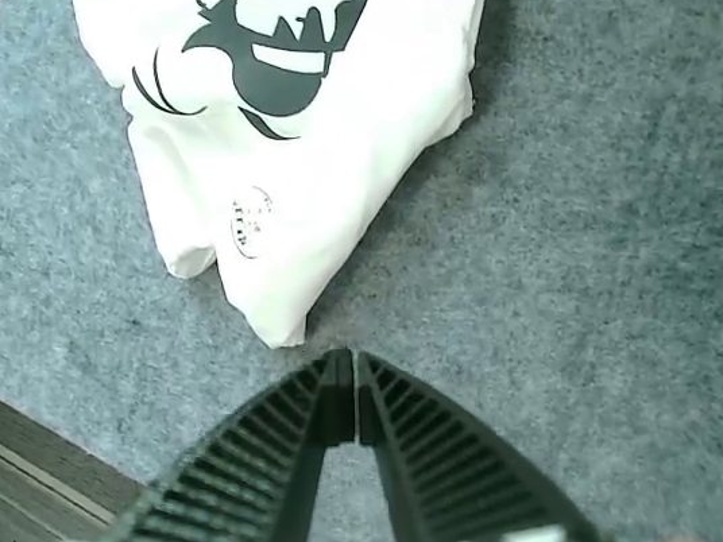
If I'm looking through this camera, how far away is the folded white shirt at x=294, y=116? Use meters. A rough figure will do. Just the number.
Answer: 0.22
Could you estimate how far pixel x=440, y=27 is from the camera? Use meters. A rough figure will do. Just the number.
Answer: 0.20
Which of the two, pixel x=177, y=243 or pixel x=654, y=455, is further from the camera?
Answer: pixel x=177, y=243
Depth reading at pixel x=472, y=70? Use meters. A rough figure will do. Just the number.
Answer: 0.22
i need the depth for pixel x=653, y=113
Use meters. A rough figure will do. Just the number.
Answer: 0.20
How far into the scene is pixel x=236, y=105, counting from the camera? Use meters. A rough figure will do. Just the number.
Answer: 0.22
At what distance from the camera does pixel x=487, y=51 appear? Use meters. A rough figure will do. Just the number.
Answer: 0.22
